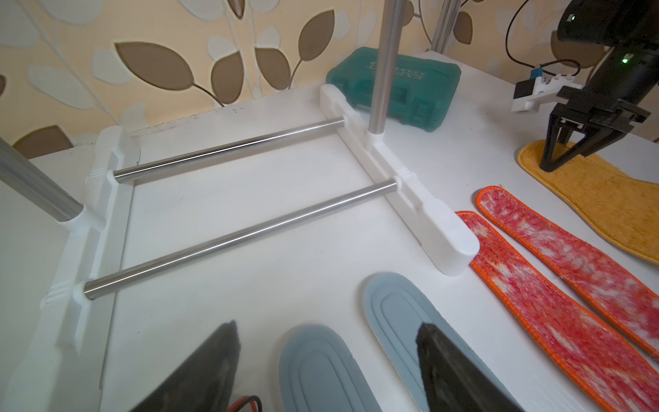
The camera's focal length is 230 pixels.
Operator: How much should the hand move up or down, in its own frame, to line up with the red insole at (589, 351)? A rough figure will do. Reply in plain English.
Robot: The up/down offset of the red insole at (589, 351) from the tool axis, in the end effector's frame, is 12 cm down.
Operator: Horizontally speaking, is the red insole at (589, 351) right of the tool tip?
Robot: yes
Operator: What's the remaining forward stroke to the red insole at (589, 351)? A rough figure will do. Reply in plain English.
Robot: Ignoring sideways offset, the red insole at (589, 351) is ahead of the fingertips along the gripper's pointing direction by 7 cm.
